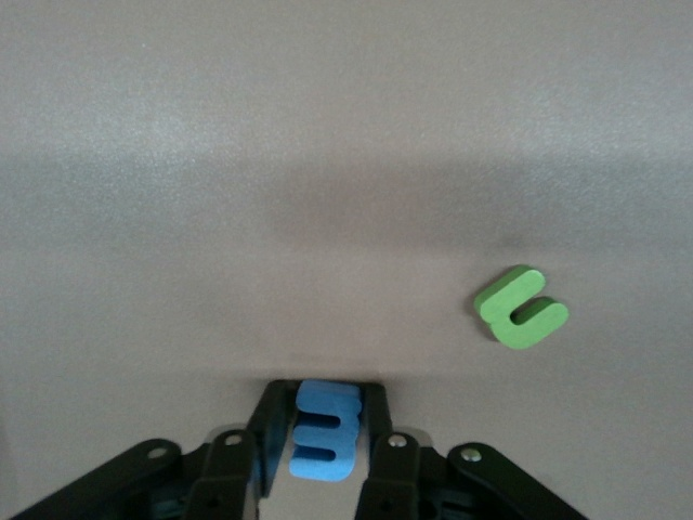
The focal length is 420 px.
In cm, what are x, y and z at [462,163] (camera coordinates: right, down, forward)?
(3.7, -3.3, 13.8)

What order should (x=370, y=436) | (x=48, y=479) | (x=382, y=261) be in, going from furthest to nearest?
(x=48, y=479), (x=382, y=261), (x=370, y=436)

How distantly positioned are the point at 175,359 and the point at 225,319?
25 millimetres

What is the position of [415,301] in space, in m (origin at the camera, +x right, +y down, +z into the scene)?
(0.023, 0.013, 0.148)

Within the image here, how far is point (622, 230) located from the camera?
141mm

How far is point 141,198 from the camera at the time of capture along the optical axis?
0.144m

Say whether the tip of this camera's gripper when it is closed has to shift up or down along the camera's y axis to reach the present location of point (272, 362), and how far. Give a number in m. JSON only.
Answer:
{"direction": "up", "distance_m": 0.026}

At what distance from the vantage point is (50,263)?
149mm

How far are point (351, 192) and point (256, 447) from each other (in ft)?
0.276

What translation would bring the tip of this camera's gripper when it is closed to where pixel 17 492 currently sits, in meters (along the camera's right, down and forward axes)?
(-0.123, 0.029, 0.004)

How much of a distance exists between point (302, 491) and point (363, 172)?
0.408 feet

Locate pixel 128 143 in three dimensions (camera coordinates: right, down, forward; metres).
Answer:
(-0.075, -0.041, 0.140)

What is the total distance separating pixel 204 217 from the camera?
144mm

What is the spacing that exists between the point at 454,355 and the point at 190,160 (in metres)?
0.114

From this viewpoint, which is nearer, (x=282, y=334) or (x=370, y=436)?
(x=370, y=436)

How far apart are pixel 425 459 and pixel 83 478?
0.283 ft

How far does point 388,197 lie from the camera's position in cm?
14.1

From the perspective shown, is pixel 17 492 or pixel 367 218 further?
pixel 17 492

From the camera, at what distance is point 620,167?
0.448 feet

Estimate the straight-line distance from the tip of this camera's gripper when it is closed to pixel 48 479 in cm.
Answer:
11.3

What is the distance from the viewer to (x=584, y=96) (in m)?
0.133

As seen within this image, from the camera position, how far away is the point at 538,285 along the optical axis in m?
0.140

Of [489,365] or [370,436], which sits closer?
[370,436]

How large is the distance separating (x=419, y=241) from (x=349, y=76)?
0.191 ft

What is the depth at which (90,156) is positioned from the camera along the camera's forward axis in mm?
141

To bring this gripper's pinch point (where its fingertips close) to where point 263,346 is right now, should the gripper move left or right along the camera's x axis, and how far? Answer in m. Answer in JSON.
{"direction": "left", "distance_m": 0.021}

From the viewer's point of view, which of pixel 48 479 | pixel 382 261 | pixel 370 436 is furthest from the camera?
pixel 48 479
